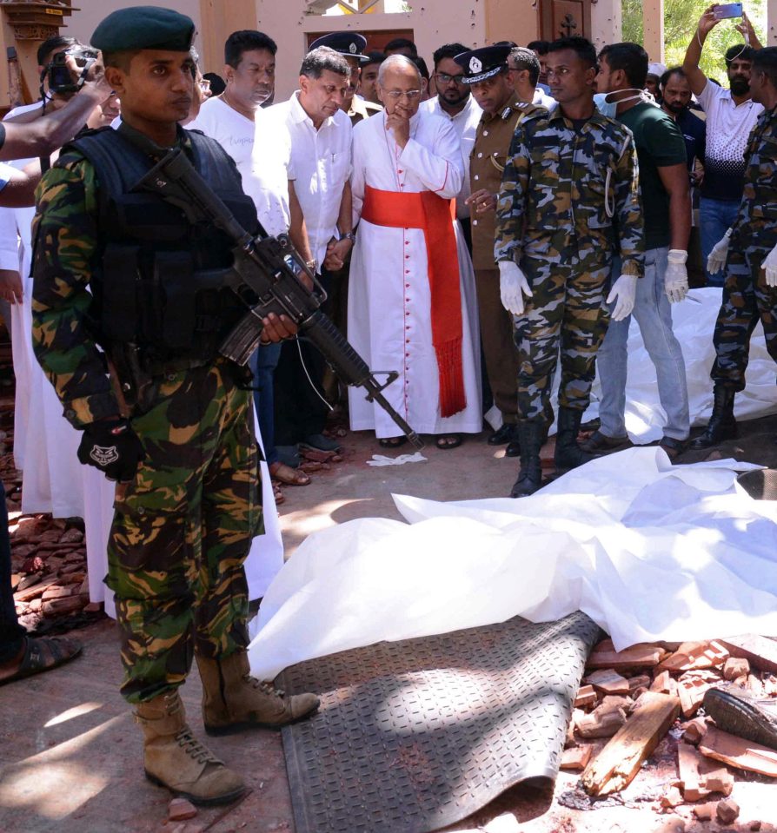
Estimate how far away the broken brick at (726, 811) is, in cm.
253.7
